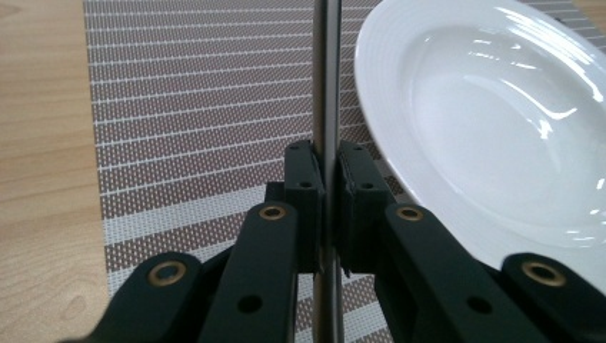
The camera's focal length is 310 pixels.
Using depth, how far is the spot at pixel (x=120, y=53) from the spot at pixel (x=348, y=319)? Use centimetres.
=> 18.1 cm
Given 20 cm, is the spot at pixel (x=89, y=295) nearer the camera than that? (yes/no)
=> yes
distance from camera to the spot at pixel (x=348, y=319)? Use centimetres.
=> 13.6 cm
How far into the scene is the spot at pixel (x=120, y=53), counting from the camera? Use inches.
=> 6.7 in
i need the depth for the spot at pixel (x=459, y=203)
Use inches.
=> 5.6 in
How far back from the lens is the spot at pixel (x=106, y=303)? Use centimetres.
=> 11.9 cm
